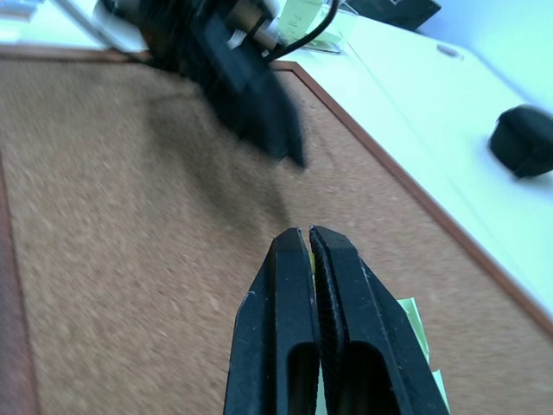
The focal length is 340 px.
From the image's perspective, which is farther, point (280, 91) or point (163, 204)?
point (163, 204)

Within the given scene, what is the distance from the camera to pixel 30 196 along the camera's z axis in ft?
0.54

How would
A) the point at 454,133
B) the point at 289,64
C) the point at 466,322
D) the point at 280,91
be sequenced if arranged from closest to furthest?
the point at 280,91
the point at 466,322
the point at 289,64
the point at 454,133

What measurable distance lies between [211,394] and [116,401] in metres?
0.03

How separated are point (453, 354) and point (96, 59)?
0.31m

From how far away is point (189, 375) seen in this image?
13.5 cm

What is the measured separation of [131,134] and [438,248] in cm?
22.2

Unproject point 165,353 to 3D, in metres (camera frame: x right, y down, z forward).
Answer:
(-0.044, 0.060, 0.137)

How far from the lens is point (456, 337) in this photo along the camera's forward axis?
0.629 ft

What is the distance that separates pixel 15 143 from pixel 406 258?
0.24 meters

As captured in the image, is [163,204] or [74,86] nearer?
[163,204]

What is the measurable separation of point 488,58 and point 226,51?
2.649 ft

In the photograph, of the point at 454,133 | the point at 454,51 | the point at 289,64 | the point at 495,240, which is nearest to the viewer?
the point at 495,240

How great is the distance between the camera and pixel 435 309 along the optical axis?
0.657 ft

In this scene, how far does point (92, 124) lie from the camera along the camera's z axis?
8.31 inches

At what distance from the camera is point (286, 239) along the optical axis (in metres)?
0.09

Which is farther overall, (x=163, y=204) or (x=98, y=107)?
(x=98, y=107)

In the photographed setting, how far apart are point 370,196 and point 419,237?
0.148 ft

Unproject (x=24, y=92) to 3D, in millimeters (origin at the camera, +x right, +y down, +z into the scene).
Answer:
(-156, -72, 212)

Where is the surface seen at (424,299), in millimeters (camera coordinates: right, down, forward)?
(91, 56, 203)

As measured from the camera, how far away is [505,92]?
0.67 meters

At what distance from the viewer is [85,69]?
248 millimetres

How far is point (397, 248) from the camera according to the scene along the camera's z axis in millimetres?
226
